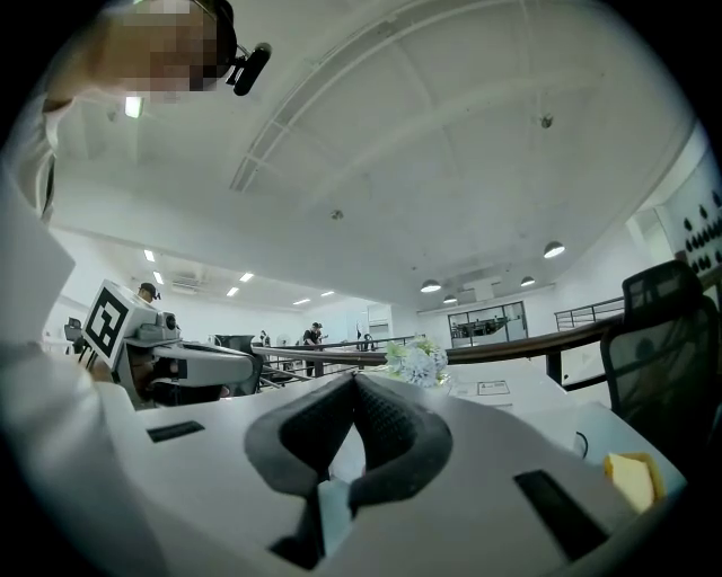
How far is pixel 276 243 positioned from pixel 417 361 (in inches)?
119.67

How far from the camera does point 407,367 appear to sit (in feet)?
0.847

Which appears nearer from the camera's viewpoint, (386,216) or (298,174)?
(298,174)

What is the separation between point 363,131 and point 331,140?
0.453 meters

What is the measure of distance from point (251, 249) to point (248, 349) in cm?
188.0

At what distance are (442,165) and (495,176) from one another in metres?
1.166

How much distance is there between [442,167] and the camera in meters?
2.335

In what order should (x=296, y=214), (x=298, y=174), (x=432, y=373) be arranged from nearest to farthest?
(x=432, y=373) < (x=298, y=174) < (x=296, y=214)

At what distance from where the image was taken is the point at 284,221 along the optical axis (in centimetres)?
282.7

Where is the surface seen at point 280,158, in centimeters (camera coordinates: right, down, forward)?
(-113.8, -188.3, 197.2)

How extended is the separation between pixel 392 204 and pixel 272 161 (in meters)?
2.260

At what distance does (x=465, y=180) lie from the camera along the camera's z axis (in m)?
2.548

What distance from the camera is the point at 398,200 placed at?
9.999 feet

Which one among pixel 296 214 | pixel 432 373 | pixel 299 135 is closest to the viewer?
pixel 432 373

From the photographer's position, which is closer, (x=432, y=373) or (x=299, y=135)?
(x=432, y=373)

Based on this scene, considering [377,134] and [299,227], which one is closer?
[377,134]

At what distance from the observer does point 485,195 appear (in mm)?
2795

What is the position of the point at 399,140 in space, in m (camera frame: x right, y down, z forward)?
(0.564, -2.071, 1.896)

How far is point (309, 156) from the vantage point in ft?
6.687

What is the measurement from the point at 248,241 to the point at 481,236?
5.368m

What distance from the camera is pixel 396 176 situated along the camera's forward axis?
2.547 meters

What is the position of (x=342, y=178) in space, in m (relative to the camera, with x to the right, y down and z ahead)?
(-0.278, -1.804, 2.496)

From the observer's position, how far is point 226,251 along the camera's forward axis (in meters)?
2.097
